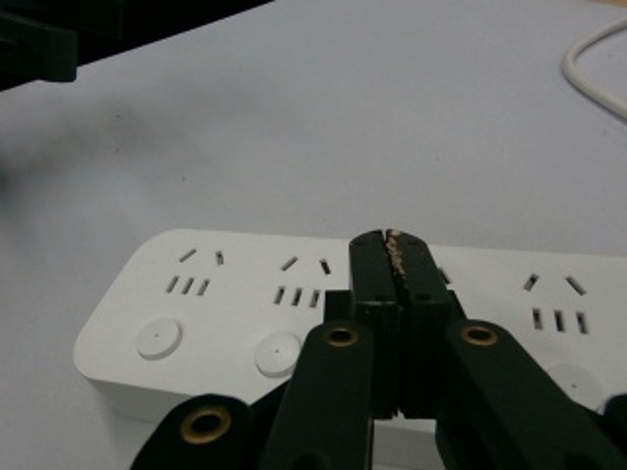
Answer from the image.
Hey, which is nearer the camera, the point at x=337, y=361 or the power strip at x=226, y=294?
the point at x=337, y=361
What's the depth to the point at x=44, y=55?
19.1 cm
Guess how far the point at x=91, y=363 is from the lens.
14.3 cm
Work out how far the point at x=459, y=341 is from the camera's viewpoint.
6.8 cm
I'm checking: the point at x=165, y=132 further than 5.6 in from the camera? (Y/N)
Y
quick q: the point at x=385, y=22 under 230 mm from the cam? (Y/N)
N
